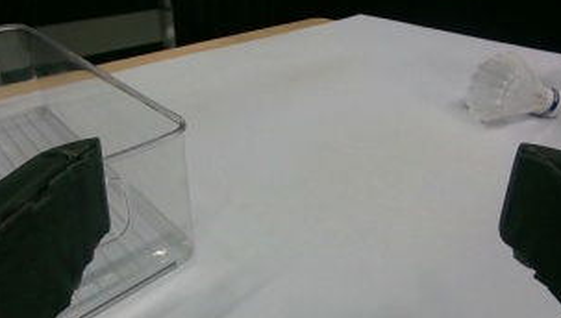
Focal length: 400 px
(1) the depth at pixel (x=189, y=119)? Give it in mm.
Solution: It's 358 millimeters away.
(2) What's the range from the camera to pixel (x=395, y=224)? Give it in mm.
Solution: Somewhere near 247 millimeters.
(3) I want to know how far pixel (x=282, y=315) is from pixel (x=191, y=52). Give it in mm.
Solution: Somewhere around 422 millimeters.
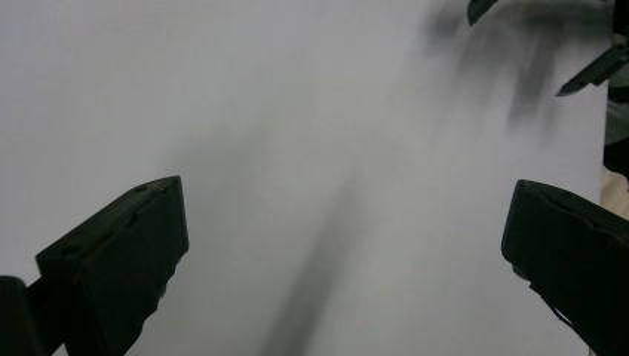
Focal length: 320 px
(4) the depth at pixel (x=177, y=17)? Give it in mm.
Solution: It's 249 millimeters away.
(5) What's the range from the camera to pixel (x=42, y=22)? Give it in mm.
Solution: Somewhere near 231 millimeters.
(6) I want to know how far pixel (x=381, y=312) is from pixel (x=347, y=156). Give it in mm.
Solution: Somewhere around 99 millimeters.
